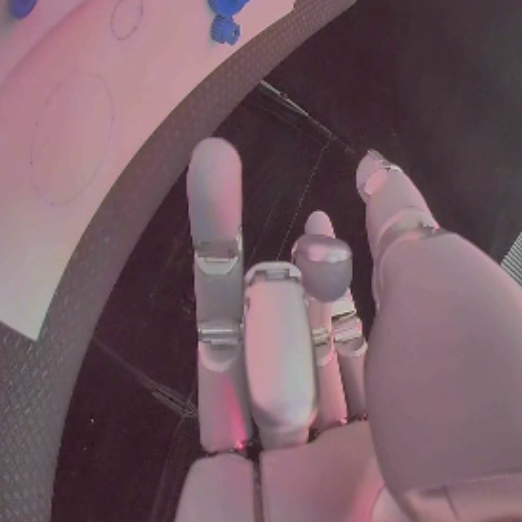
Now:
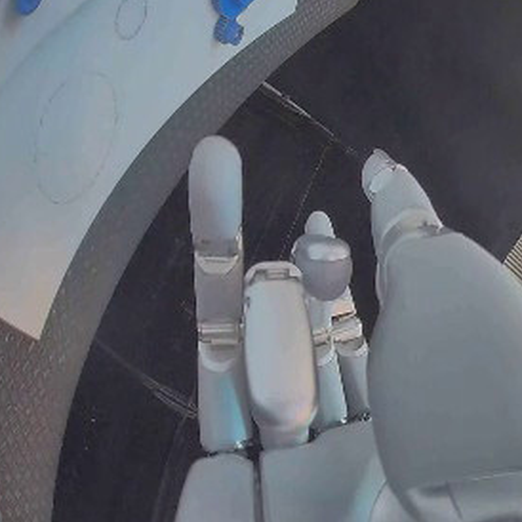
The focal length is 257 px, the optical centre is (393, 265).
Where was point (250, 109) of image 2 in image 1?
[248, 108]
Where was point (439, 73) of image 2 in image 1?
[437, 72]
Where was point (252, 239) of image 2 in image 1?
[251, 238]
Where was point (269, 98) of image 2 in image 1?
[267, 96]
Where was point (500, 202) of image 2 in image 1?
[498, 202]
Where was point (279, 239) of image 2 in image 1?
[277, 238]
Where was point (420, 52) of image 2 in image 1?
[418, 51]
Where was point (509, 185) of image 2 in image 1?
[508, 184]
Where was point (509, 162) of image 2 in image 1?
[508, 162]
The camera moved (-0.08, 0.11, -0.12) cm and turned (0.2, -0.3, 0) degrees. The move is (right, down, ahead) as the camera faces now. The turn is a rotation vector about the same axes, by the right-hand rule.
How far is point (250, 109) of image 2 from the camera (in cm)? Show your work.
In image 1: (248, 108)
Lens distortion: too large to triangulate
Depth ≈ 69.6 cm
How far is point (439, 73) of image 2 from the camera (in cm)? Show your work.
In image 1: (437, 72)
Lens distortion: too large to triangulate
Depth ≈ 82.9 cm
